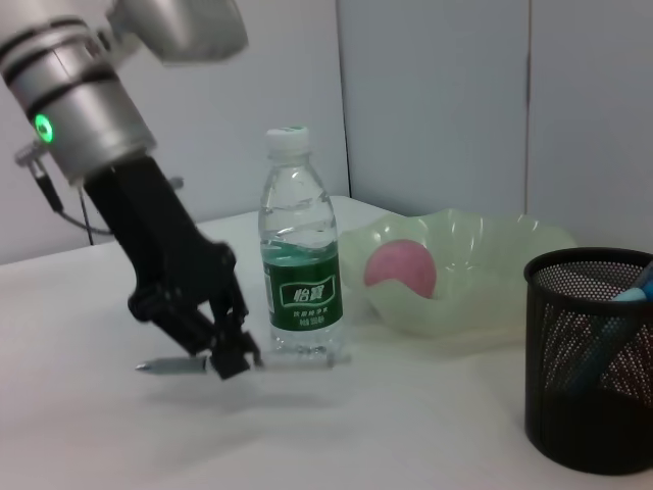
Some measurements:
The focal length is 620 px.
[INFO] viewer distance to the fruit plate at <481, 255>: 0.628 metres
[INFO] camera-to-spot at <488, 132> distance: 0.698 metres
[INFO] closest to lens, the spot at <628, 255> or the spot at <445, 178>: the spot at <628, 255>
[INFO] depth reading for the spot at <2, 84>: 0.771 metres
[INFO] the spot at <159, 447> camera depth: 0.397 metres
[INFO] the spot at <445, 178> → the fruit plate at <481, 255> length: 0.187 metres
